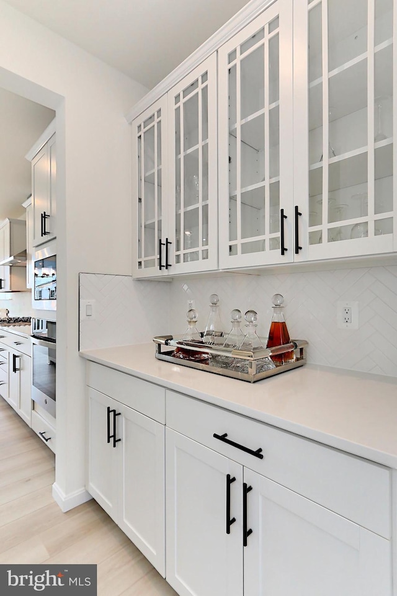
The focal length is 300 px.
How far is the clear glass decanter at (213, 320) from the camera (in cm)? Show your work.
Edges: (216, 294), (212, 344)
True span: about 28.0 cm
Span in the image = sqrt((216 - 212)^2 + (344 - 294)^2) = 50 px
Distance from the camera = focal length * true span / span in the image = 300 * 28.0 / 50 = 168.0 cm
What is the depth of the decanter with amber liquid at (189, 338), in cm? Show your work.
Edges: (191, 306), (191, 361)
True span: about 26.8 cm
Span in the image = 361 - 306 = 55 px
Distance from the camera = focal length * true span / span in the image = 300 * 26.8 / 55 = 146.2 cm
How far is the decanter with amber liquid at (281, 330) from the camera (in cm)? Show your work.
Edges: (272, 297), (284, 363)
True span: about 29.8 cm
Span in the image = sqrt((284 - 272)^2 + (363 - 297)^2) = 67 px
Distance from the camera = focal length * true span / span in the image = 300 * 29.8 / 67 = 133.4 cm
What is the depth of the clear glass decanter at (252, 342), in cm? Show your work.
Edges: (246, 311), (266, 371)
True span: about 26.7 cm
Span in the image = sqrt((266 - 246)^2 + (371 - 311)^2) = 63 px
Distance from the camera = focal length * true span / span in the image = 300 * 26.7 / 63 = 127.1 cm
